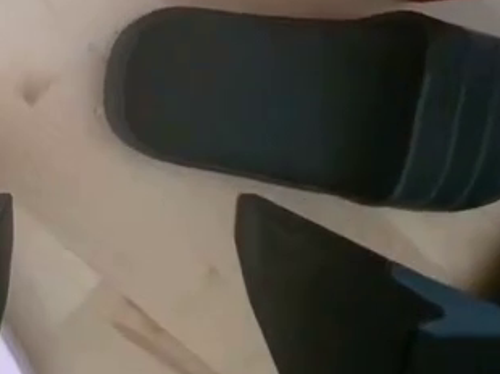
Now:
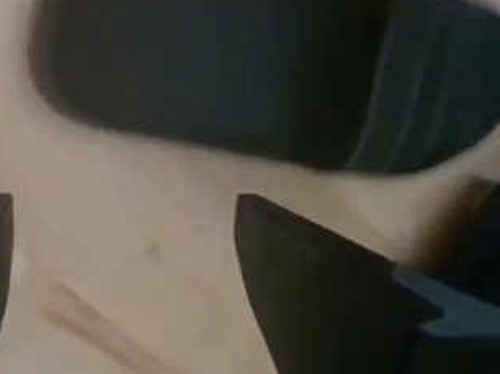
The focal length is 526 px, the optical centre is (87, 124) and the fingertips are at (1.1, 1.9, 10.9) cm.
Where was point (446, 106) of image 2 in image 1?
[491, 142]
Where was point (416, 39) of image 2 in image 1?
[457, 79]
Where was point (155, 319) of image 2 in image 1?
[214, 337]
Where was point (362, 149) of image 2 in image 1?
[405, 181]
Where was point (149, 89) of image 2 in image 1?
[207, 125]
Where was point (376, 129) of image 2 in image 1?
[419, 161]
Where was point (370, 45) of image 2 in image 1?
[411, 86]
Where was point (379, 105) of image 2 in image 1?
[422, 141]
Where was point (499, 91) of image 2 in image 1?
out of view
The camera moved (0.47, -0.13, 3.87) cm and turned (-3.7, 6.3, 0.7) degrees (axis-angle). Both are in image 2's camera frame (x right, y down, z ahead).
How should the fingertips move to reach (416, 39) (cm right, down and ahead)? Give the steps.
In image 1: (457, 79)
Lens distortion: small
Without the rotation = (457, 79) rotated by (3.7, -6.3, -0.7) degrees = (378, 45)
Disparity in x = 378 - 416 = -38 px
Pixels from centre = 378 - 87 = 291 px
Depth = (focal length * move right - pixels from centre * move ahead) / disparity = (526 * 0.47 - 291 * 3.87) / (-38) = (247.22 - 1126.17) / (-38) = -878.95 / (-38) = 23.1 cm
Right of the camera: about 14.6 cm
Down from the camera: about -3.8 cm
Offset = (right, down, depth) - fingertips = (14.6, -3.8, 23.1) - (1.1, 1.9, 10.9) = (13.5, -5.7, 12.2) cm
Between the fingers? no
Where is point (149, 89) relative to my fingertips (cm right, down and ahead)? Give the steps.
In image 1: (207, 125)
Lens distortion: small
Without the rotation = (207, 125) rotated by (3.7, -6.3, -0.7) degrees = (147, 90)
Disparity in x = 147 - 149 = -2 px, too small to triangulate
Depth by eye: about 24.3 cm
Right of the camera = (x - centre x) * depth / focal length = (149 - 87) * 24.3 / 526 = 2.9 cm
Down from the camera = (y - centre y) * depth / focal length = (89 - 124) * 24.3 / 526 = -1.6 cm
Offset = (right, down, depth) - fingertips = (2.9, -1.6, 24.3) - (1.1, 1.9, 10.9) = (1.8, -3.5, 13.4) cm
Between the fingers? no
